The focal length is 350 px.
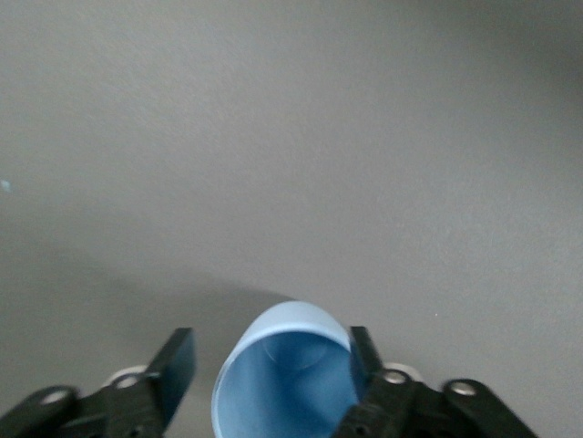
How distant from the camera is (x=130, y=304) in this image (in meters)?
0.263

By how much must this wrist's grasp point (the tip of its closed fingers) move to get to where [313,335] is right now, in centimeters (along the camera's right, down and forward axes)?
(2.5, 2.1, 9.7)

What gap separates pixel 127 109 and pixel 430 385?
0.310m

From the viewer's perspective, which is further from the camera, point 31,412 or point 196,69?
point 196,69

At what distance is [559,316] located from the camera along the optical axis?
0.269 m

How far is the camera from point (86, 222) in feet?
0.862

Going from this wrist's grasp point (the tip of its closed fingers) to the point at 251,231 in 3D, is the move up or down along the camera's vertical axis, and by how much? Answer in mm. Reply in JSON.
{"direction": "up", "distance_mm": 56}

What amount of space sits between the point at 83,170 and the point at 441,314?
292 mm

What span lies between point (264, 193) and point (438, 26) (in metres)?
0.187

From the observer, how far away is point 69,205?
26.3 cm

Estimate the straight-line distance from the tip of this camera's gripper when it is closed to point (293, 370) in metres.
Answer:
0.109

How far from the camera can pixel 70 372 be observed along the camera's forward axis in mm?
261

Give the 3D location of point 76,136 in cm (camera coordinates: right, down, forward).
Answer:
(-16.3, -6.5, 26.3)

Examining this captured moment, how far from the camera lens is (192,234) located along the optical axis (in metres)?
0.264

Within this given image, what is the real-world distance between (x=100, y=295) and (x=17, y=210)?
89mm

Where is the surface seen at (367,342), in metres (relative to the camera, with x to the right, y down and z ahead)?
(0.029, 0.047, 0.140)

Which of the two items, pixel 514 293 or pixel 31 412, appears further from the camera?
pixel 514 293

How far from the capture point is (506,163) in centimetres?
27.0

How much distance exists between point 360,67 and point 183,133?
143mm

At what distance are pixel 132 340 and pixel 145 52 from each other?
0.217 metres

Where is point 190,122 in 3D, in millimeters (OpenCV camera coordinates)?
(-78, -75, 265)

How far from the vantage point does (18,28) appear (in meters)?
0.263

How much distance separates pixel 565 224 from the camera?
27.0 centimetres

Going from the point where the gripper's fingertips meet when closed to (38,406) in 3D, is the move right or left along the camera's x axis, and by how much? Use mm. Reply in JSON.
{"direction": "left", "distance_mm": 61}

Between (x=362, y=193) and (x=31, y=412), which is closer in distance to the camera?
(x=31, y=412)
